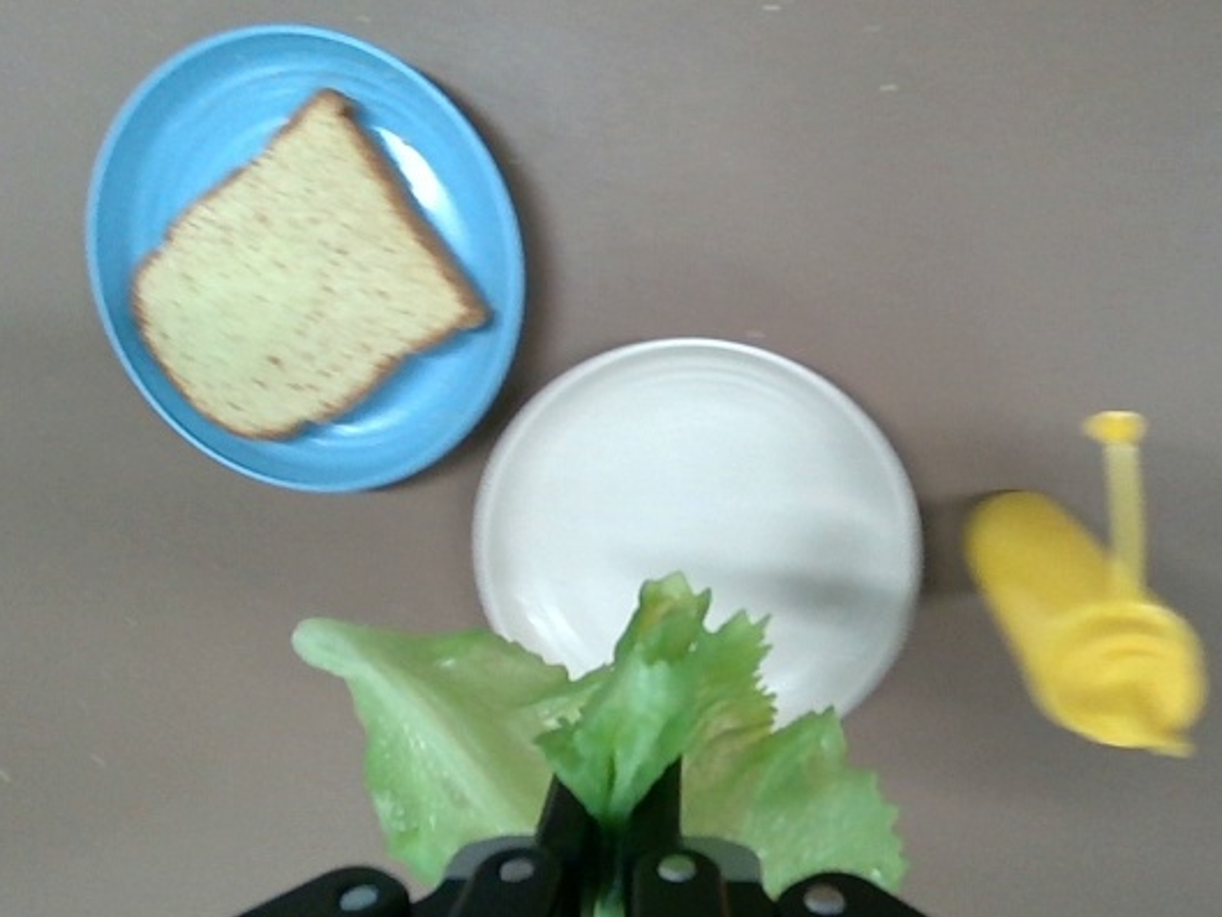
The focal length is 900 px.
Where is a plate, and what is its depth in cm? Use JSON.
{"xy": [206, 112], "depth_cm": 39.5}
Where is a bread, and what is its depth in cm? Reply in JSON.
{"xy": [303, 278], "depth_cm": 39.4}
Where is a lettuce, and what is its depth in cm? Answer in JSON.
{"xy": [470, 719], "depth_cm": 15.5}
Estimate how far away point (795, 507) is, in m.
0.411
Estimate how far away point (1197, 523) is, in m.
0.398
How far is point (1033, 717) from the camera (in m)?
0.431
